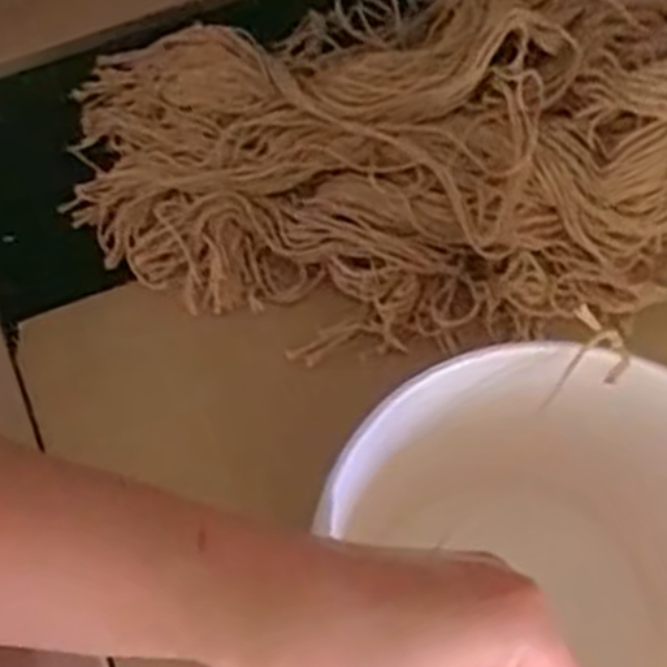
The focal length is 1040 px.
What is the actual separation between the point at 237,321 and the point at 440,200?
0.11 m

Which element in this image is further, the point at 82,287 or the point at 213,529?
the point at 82,287

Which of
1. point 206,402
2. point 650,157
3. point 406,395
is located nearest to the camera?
point 406,395

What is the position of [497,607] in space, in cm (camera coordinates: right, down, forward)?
(4.0, 6.8, 25.4)

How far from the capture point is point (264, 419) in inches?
19.39

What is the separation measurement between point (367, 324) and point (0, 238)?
19.1 cm

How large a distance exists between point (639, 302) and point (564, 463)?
136mm

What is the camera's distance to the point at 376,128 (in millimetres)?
477

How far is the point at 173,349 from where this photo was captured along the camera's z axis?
0.49m

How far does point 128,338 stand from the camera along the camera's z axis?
0.50 m

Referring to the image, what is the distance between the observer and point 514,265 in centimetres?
47.1

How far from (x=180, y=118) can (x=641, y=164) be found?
21.0 cm

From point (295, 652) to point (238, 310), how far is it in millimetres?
262

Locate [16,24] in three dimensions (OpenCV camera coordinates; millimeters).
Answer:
(-168, -164, 556)

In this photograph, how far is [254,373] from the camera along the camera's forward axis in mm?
489

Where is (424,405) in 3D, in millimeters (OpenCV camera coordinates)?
(30, 24, 348)

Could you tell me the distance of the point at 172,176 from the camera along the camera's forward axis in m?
0.49

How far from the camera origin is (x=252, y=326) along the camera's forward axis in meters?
0.49

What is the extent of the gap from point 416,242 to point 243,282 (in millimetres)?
83

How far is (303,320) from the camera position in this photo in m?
0.49

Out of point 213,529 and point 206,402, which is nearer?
point 213,529

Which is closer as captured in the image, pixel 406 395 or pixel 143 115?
pixel 406 395

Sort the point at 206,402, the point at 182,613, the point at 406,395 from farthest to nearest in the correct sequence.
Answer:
the point at 206,402 > the point at 406,395 > the point at 182,613
